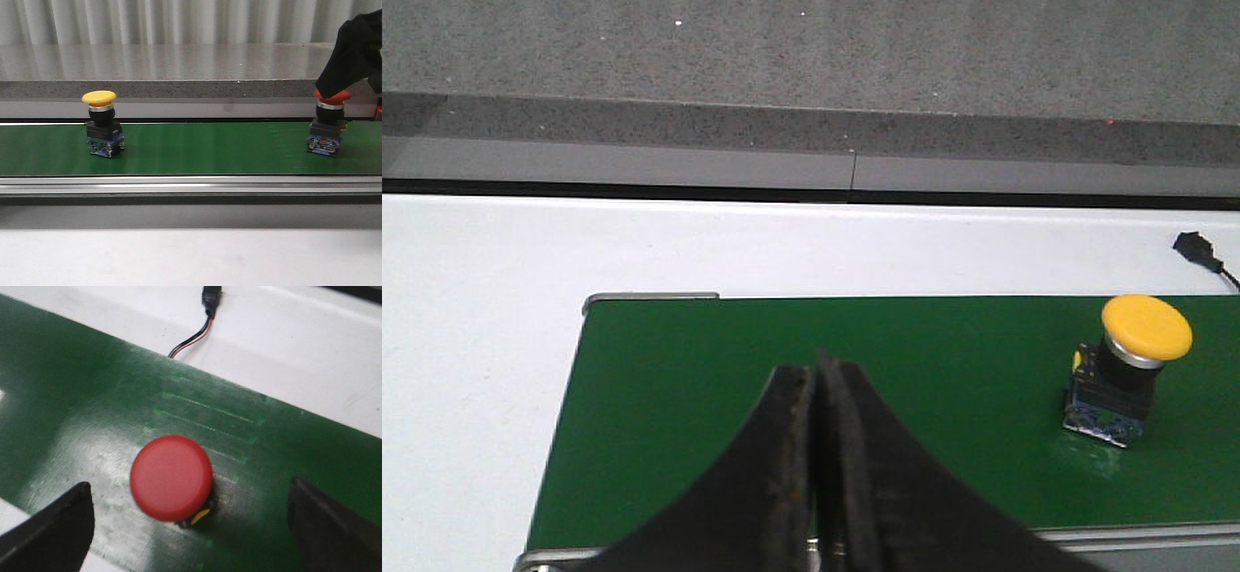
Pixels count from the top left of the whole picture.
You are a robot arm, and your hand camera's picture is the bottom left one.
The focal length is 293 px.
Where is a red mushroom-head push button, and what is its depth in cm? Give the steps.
Position in the image: (171, 476)
Edges: (130, 488), (213, 476)
Size in pixels = sqrt((213 - 130)**2 + (488 - 476)**2) = 84 px
Real size ~ 4.1 cm
Distance from the camera = focal length * real size / size in pixels = 293 * 4.1 / 84 = 14.3 cm
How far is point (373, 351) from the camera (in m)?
0.301
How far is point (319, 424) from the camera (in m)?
0.209
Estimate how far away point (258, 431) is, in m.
0.212
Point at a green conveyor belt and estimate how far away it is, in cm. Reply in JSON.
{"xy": [72, 393], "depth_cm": 23.7}
